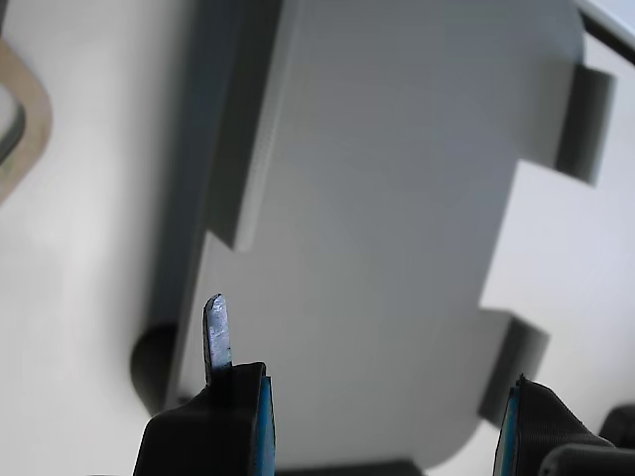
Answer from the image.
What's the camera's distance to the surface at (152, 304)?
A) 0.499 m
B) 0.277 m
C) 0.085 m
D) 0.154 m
B
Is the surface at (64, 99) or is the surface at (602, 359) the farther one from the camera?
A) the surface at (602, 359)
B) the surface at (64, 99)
A
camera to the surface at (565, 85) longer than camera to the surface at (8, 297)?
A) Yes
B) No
A
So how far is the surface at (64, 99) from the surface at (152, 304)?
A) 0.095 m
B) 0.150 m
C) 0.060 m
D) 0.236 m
A
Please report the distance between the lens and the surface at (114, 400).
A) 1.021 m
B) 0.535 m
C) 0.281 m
C
